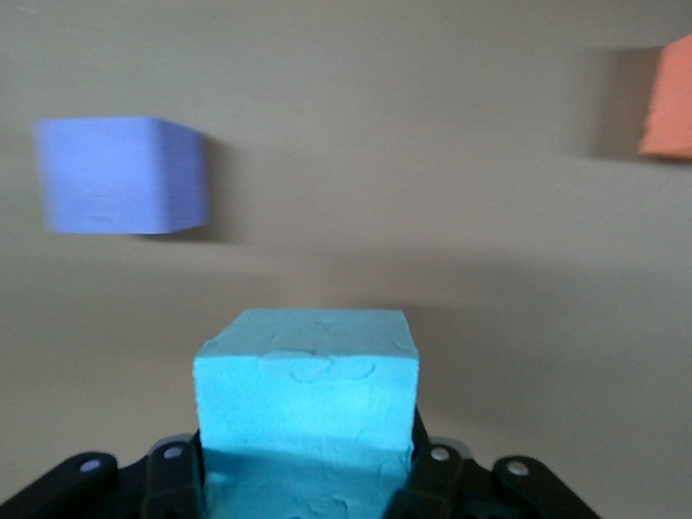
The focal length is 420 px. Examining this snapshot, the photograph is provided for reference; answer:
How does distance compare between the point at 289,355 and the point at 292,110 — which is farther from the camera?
the point at 292,110

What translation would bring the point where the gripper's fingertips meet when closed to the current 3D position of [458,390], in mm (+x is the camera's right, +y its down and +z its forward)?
(87, 31, 127)

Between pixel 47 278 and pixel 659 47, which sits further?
pixel 47 278

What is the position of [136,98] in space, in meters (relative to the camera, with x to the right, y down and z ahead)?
(-0.137, -0.105, 0.269)

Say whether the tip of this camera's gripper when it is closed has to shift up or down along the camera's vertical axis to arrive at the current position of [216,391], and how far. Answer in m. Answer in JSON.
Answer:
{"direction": "up", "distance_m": 0.023}

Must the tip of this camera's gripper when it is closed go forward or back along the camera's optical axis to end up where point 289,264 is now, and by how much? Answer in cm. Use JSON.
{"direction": "forward", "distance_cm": 11.8}

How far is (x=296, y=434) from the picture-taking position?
0.118 metres

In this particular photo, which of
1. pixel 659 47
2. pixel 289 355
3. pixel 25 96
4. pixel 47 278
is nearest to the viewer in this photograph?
pixel 289 355

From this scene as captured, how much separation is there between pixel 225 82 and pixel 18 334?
0.241 meters

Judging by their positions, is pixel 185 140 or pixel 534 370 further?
pixel 534 370

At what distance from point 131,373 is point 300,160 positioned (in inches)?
7.80

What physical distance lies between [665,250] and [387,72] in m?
0.209

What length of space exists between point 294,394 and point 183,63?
23.6cm

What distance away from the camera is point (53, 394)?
12.32 inches

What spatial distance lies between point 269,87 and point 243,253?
108 millimetres

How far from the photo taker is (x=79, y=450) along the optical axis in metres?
0.319

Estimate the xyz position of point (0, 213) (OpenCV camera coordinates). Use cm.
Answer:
(-24.6, -3.4, 29.3)

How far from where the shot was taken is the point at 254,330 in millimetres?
135

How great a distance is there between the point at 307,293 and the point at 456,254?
0.103 meters

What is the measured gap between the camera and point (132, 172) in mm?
216

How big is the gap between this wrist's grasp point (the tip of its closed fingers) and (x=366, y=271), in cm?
12.9

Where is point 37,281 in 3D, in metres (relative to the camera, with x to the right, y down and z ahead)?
(-0.225, 0.015, 0.300)

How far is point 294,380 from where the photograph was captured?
11.5cm

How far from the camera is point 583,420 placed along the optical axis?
0.948 ft

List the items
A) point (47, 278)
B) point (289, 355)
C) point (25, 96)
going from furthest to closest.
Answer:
point (47, 278) > point (25, 96) > point (289, 355)

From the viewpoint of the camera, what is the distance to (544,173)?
26.1cm

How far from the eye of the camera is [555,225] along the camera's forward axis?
26.6 centimetres
